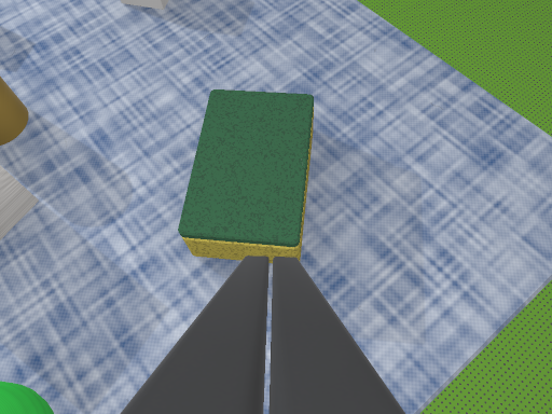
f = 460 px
- lens-to-sponge at pixel <249, 176> distance: 247mm.
- measured distance the surface at <337, 309> to the sponge at pixel <249, 176>: 86mm.
- the surface at <483, 52> depth from viewpoint: 1149mm.
